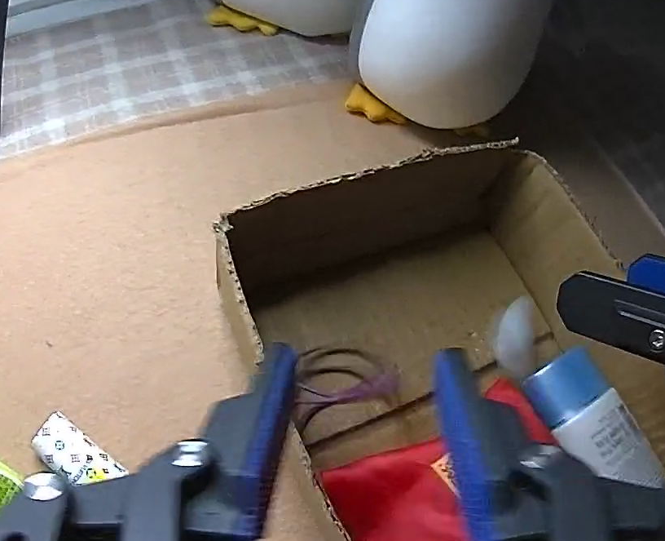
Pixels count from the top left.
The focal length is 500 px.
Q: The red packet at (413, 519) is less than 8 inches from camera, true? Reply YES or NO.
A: YES
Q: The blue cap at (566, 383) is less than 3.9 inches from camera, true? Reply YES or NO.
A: NO
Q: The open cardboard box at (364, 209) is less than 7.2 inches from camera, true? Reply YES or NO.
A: NO
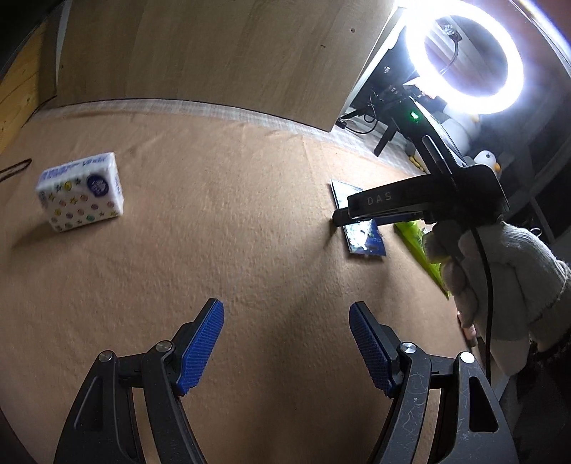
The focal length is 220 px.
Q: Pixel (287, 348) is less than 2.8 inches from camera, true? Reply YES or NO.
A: NO
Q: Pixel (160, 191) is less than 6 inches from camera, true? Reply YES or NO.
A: NO
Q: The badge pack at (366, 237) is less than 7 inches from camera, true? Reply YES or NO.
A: NO
